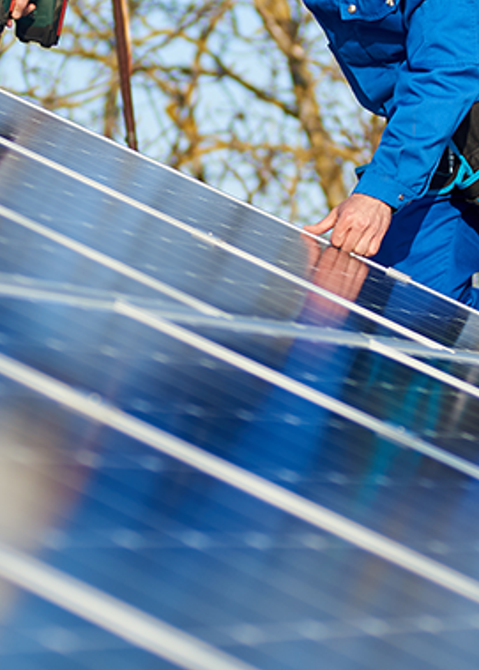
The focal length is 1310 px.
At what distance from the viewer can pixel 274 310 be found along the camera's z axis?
342 centimetres

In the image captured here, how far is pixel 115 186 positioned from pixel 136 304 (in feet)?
6.39

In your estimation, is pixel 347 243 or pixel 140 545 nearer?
pixel 140 545

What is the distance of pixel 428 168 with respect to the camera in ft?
14.9

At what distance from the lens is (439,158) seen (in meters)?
4.58

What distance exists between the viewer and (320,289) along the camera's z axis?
13.1 ft

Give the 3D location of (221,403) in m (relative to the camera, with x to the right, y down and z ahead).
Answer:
(-0.03, 0.13, 2.42)

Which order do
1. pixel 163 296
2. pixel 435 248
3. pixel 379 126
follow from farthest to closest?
pixel 379 126 > pixel 435 248 > pixel 163 296

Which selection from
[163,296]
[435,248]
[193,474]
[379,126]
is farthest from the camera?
[379,126]

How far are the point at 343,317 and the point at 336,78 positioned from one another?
34.4 feet

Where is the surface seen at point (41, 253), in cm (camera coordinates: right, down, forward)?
(-47, -19, 311)

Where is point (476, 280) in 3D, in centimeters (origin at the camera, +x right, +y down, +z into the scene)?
(243, -56, 1331)

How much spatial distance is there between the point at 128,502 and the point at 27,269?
1192 mm

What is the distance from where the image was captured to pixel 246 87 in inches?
560

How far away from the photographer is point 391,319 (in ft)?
12.8

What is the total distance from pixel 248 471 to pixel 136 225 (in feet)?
6.69

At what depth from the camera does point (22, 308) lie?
8.41ft

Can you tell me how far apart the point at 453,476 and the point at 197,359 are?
0.57 m

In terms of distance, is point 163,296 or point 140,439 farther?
point 163,296

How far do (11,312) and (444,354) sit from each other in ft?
5.04

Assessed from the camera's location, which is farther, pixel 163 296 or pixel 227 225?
pixel 227 225

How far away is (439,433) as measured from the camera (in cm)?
271

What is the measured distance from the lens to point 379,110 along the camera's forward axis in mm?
5325
